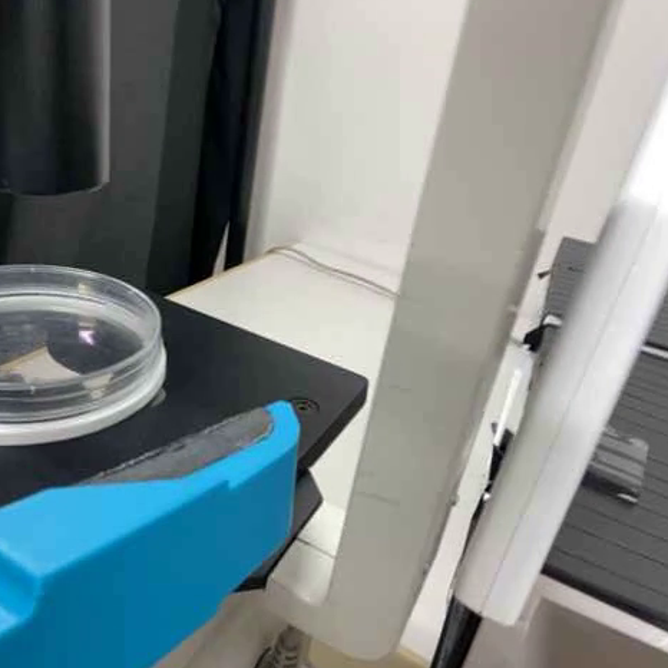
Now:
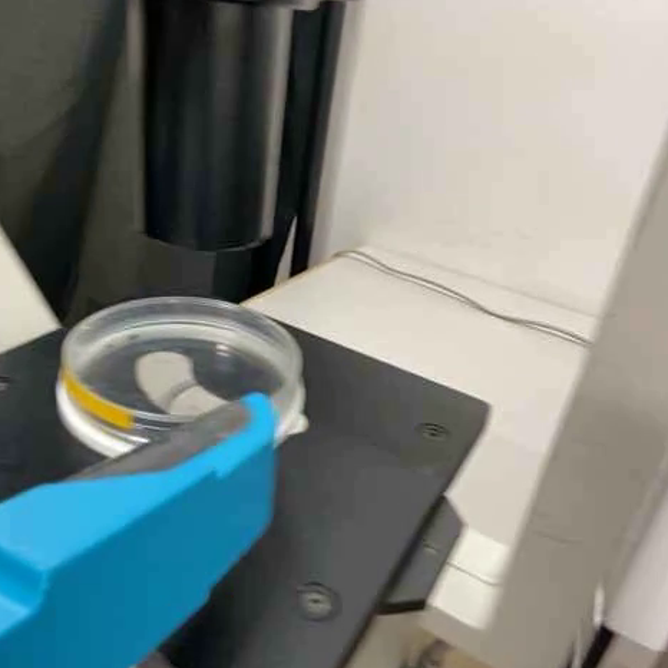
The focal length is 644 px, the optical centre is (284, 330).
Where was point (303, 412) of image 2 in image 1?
[162, 384]
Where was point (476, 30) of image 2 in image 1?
[403, 29]
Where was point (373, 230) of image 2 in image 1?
[305, 227]
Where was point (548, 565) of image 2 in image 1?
[376, 529]
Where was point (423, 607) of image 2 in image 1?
[265, 584]
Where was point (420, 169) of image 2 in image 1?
[351, 167]
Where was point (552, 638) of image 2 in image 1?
[386, 609]
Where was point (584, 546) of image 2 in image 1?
[408, 506]
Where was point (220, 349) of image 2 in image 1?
[81, 321]
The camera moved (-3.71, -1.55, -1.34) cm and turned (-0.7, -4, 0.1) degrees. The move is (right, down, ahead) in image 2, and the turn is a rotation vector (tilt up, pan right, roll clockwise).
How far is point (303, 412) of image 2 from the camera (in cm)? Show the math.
Match in image 1: (162, 384)
Lens distortion: small
Without the rotation = (162, 384) rotated by (0.7, 4, -0.1) degrees = (208, 376)
Disparity in x = 208 - 303 = -95 px
Pixels from centre = 208 - 284 = -76 px
Depth = (focal length * move right - pixels from centre * move ahead) / disparity = (644 * (-3.71) - (-76) * (-1.34)) / (-95) = (-2389.24 - 101.84) / (-95) = -2491.08 / (-95) = 26.2 cm
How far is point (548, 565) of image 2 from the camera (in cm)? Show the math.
Match in image 1: (376, 529)
Lens distortion: small
Without the rotation = (376, 529) rotated by (0.7, 4, -0.1) degrees = (422, 523)
Disparity in x = 422 - 548 = -126 px
Pixels from centre = 422 - 284 = 138 px
Depth = (focal length * move right - pixels from centre * move ahead) / disparity = (644 * (-3.71) - 138 * (-1.34)) / (-126) = (-2389.24 - (-184.92)) / (-126) = -2204.32 / (-126) = 17.5 cm
